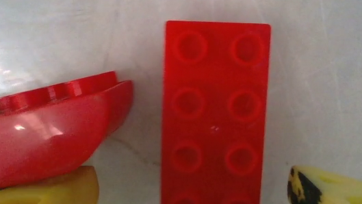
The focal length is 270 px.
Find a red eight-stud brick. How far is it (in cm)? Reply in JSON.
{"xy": [216, 119], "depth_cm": 8.0}
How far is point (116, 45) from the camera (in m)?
0.098
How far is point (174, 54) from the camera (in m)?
0.079
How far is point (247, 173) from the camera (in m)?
0.081
